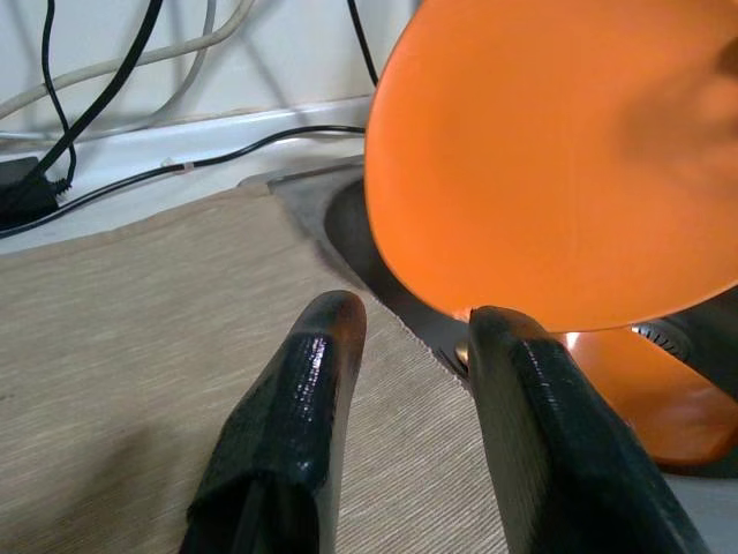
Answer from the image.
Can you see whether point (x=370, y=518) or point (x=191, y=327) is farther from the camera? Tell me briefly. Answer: Of point (x=370, y=518) and point (x=191, y=327), the camera is farther from point (x=191, y=327).
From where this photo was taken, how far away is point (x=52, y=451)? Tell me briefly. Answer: The distance between the lens and point (x=52, y=451) is 17.7 cm.
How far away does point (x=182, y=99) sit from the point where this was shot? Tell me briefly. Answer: From where the picture was taken, point (x=182, y=99) is about 41.8 cm away.
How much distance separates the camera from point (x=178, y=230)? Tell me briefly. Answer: From where the picture was taken, point (x=178, y=230) is about 32.8 cm away.
